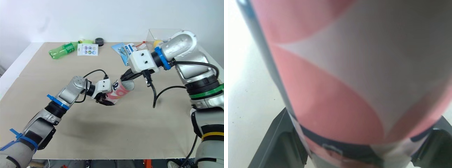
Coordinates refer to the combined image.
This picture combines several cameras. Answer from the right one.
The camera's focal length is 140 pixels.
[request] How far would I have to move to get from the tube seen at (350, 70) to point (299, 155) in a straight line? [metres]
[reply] 0.052
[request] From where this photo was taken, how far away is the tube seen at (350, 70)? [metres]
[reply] 0.045
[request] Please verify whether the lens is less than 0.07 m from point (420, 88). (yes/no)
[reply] Yes
